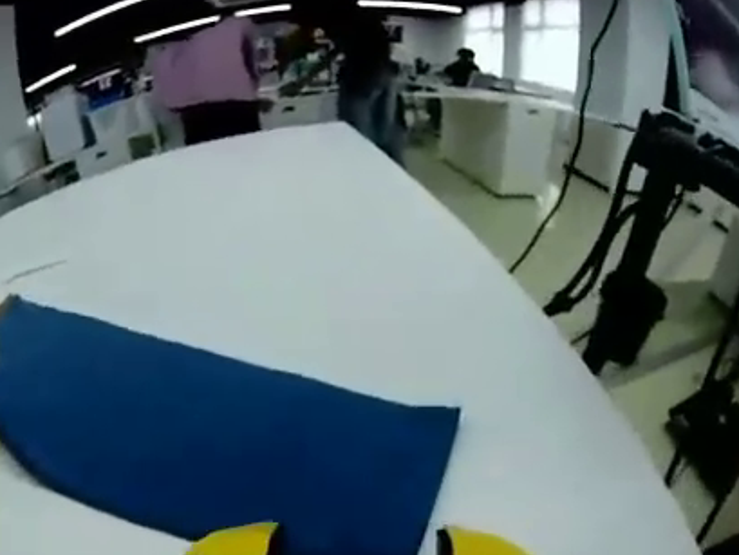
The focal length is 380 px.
Query: i need the depth for point [445, 514]
I need it in m.
Result: 0.127
Query: Estimate how far from the lens point [418, 360] is. I need it in m.
Result: 0.204
Query: What's the camera depth reading for point [219, 548] (m)?
Result: 0.073
Query: Distance, point [506, 530] to point [468, 519] (m)?
Result: 0.016
